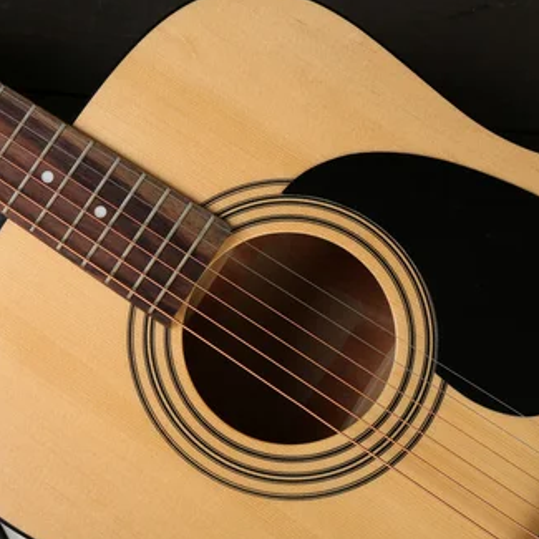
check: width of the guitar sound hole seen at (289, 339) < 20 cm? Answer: yes
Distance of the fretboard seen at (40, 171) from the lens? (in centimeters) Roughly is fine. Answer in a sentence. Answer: In camera coordinates, the fretboard seen at (40, 171) has a depth of 58 cm.
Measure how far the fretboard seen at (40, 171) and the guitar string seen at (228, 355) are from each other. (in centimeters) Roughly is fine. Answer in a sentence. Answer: The fretboard seen at (40, 171) and the guitar string seen at (228, 355) sit about 12 cm from each other.
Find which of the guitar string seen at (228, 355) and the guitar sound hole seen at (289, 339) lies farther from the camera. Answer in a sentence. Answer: Given the guitar string seen at (228, 355) and the guitar sound hole seen at (289, 339), the farther one from the lens is the guitar sound hole.
